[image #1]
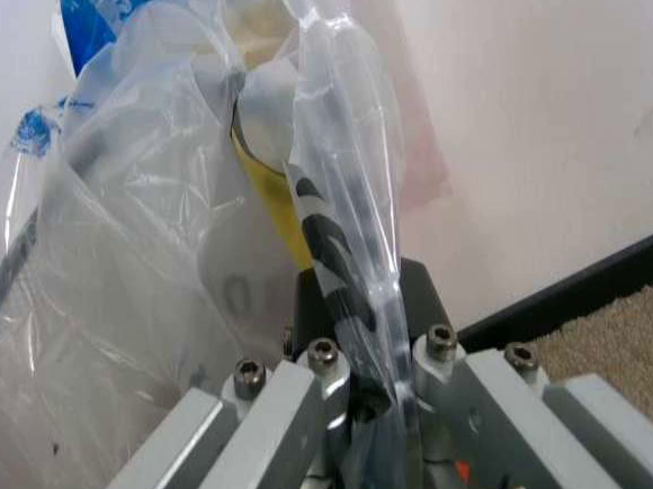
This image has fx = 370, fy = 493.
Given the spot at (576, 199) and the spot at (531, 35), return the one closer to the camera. The spot at (531, 35).
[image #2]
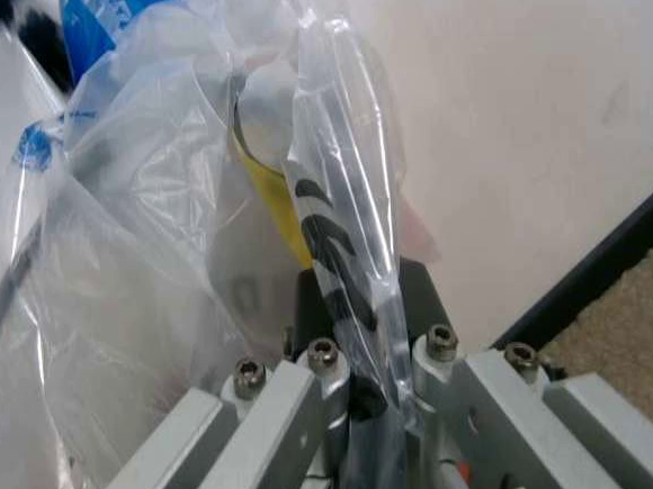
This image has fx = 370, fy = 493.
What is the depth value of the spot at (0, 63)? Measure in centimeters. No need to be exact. 30 centimeters.
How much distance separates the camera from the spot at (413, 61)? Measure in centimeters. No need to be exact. 34 centimeters.
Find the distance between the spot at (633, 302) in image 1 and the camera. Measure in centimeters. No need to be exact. 43 centimeters.
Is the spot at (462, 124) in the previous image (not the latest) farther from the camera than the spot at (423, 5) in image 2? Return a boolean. True
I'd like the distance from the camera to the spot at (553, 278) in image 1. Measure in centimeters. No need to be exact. 44 centimeters.
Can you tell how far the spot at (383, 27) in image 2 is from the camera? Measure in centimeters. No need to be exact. 32 centimeters.
